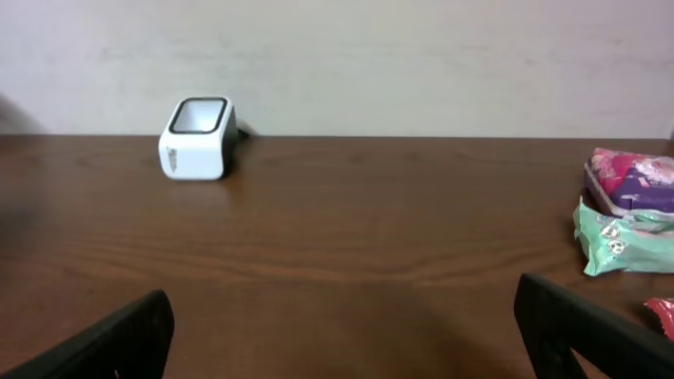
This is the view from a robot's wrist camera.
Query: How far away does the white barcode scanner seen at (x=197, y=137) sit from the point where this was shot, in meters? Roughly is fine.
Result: I'd say 0.46 meters.
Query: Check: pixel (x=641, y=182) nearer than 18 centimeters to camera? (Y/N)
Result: N
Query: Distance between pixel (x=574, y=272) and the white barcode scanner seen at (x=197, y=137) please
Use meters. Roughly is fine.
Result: Approximately 0.46 meters.
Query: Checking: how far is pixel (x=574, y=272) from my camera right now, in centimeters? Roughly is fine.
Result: 33 centimeters, roughly.
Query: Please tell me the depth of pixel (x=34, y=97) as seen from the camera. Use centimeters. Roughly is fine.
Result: The camera is 60 centimeters from pixel (x=34, y=97).
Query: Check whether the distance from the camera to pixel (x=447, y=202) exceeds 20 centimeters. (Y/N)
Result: Y
